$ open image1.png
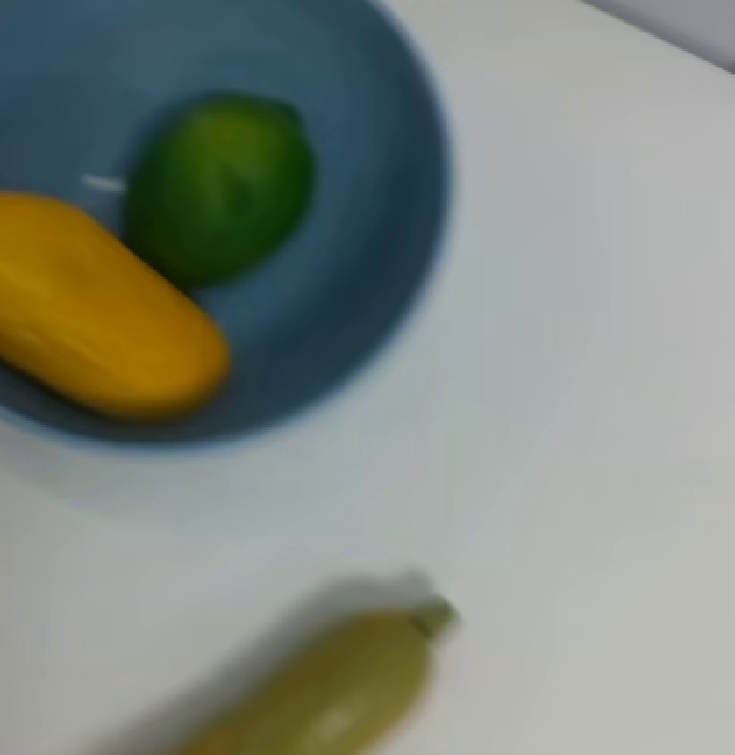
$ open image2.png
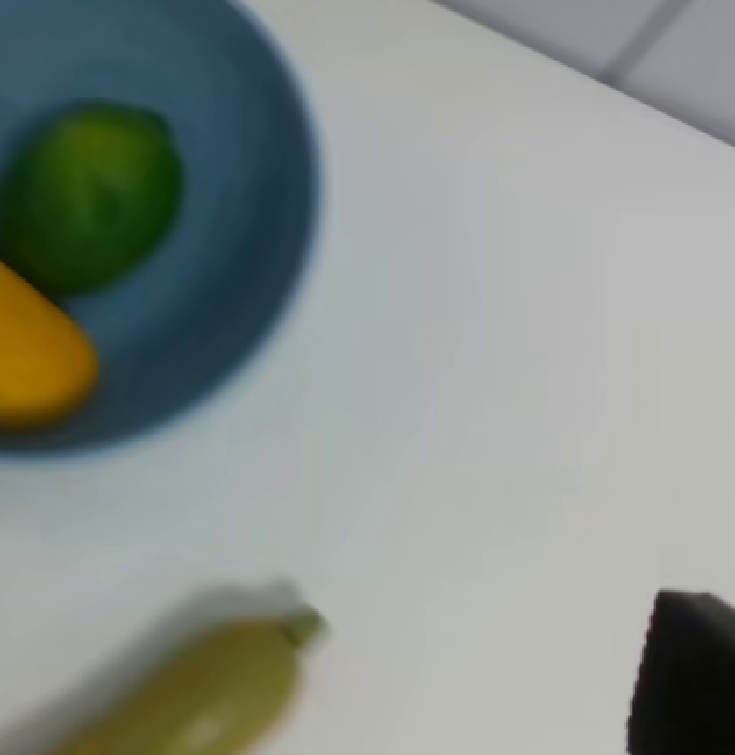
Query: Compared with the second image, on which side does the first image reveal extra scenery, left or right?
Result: left
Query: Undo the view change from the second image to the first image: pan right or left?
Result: right
